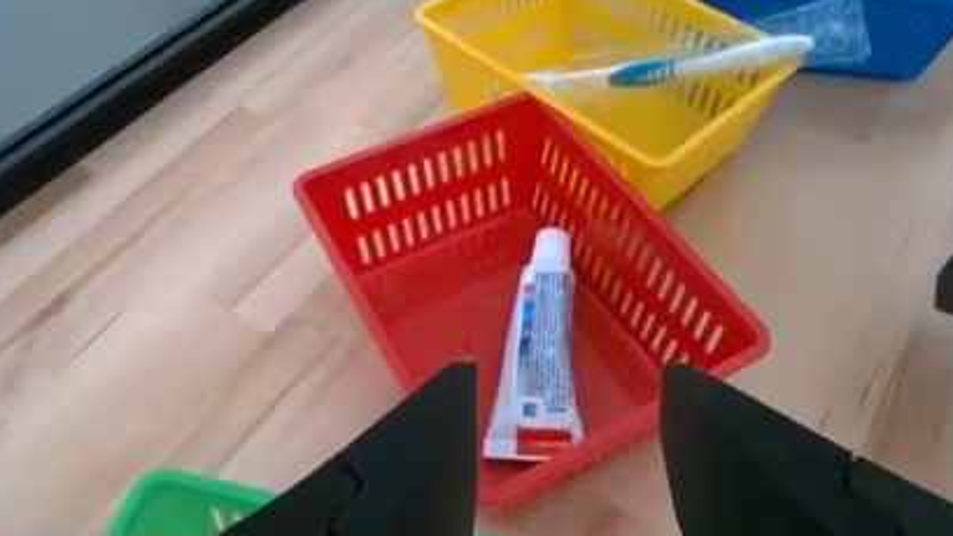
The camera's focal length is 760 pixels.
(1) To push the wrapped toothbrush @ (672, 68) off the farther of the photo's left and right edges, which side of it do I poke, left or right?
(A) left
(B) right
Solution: (B) right
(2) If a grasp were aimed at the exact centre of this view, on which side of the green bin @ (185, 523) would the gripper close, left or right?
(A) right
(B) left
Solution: (A) right
